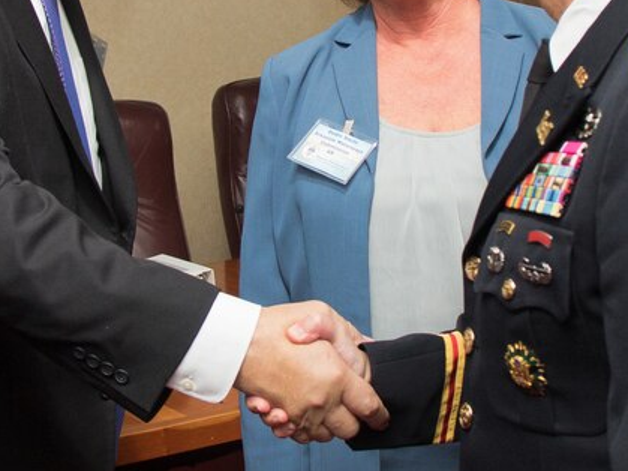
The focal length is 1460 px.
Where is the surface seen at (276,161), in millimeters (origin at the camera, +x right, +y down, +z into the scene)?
(-57, -115, 2266)

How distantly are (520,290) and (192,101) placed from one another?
4600 mm

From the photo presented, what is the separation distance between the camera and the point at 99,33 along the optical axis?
18.2 feet

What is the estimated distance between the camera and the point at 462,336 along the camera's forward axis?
5.65 feet

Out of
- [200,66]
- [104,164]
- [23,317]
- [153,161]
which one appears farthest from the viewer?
[200,66]

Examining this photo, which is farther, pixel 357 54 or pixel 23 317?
pixel 357 54

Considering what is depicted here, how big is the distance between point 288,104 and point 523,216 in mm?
998

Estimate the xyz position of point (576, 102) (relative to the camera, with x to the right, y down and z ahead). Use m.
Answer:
(0.24, -0.12, 1.31)

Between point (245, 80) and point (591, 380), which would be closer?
point (591, 380)

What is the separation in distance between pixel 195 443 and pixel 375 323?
801 millimetres

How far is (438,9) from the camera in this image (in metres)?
2.30

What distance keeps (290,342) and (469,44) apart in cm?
71

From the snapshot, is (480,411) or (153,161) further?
(153,161)

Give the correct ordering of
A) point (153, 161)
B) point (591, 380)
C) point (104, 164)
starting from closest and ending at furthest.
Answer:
point (591, 380), point (104, 164), point (153, 161)

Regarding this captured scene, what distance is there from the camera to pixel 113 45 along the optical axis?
5.60 m

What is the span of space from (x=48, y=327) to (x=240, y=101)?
323 cm

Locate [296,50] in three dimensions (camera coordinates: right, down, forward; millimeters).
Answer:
(-28, -298, 2360)

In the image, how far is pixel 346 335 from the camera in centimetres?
186

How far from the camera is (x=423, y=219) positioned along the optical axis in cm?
217

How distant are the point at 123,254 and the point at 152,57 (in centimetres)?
402

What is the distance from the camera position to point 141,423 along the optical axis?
9.57 feet

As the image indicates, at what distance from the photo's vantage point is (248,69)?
585 centimetres

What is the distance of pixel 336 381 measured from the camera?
1.75 meters
